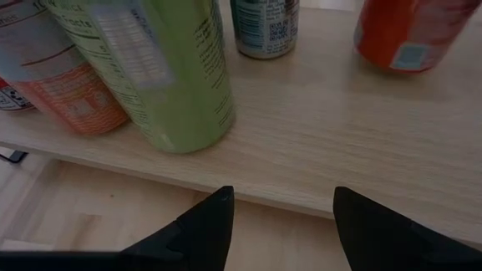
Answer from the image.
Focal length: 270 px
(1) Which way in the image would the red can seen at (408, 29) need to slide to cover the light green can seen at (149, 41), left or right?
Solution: left
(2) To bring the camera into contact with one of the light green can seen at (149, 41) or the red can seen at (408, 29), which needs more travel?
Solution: the red can
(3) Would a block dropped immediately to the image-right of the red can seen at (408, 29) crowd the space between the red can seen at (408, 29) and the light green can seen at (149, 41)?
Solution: no
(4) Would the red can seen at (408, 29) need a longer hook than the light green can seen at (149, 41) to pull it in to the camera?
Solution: yes
